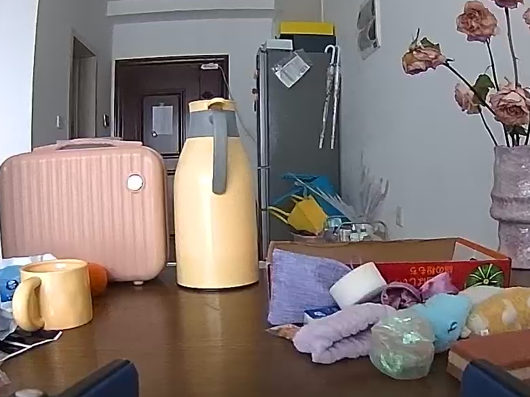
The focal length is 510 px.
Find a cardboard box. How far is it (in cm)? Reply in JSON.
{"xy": [483, 263], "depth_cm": 64.8}
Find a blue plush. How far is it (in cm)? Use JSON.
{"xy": [449, 312], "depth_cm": 51.2}
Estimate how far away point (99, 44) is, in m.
4.30
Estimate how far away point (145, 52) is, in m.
4.83
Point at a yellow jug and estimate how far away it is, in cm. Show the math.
Position in the image: (212, 184)
Endpoints: (173, 195), (254, 192)
Size in pixels = sqrt((254 - 173)**2 + (195 - 192)**2) = 81 px
True size ~ 13.3 cm
Distance from the camera = focal length * true size / size in pixels = 510 * 13.3 / 81 = 83.7 cm
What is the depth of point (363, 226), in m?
2.63
